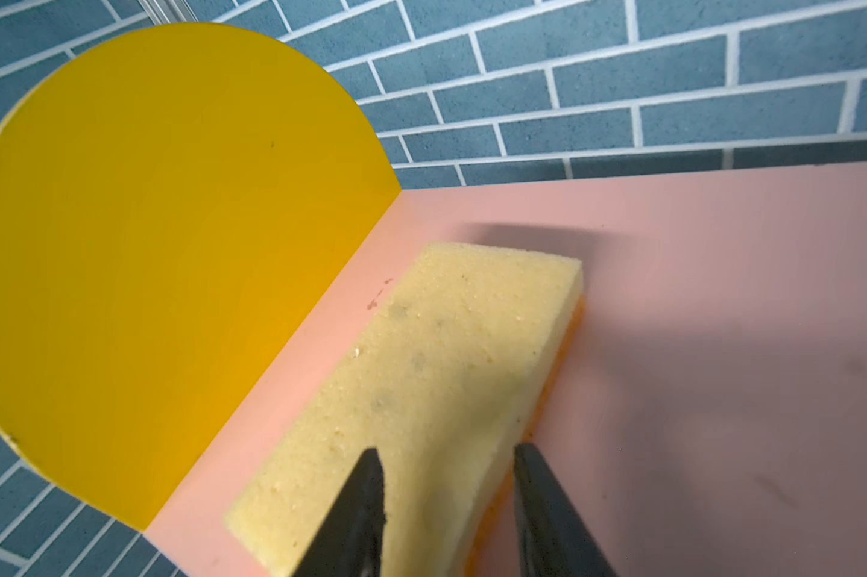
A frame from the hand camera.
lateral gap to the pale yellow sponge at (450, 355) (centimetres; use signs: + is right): +0.4
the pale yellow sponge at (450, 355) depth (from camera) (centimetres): 13.1
